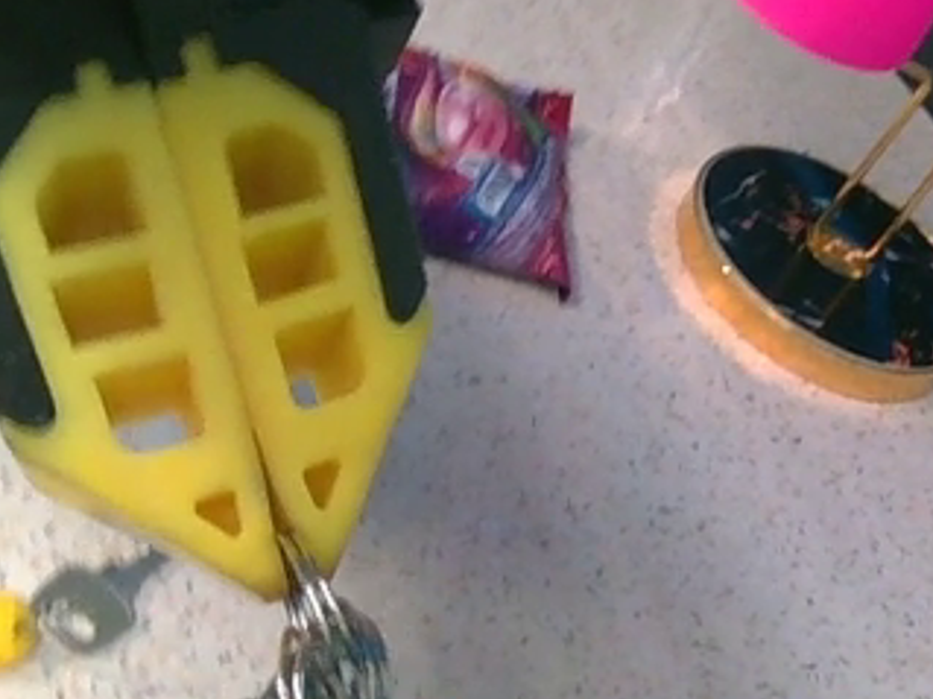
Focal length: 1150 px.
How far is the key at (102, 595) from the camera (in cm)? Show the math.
True size ≈ 2.1 cm
Edges: (97, 570), (113, 642)
Size in the image = √((113 − 97)² + (642 − 570)²) = 74 px
Depth = focal length × true size ÷ size in the image = 1150 × 2.1 ÷ 74 = 32.6 cm
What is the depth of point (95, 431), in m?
0.124
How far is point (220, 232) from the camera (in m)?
0.129
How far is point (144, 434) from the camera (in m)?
0.134
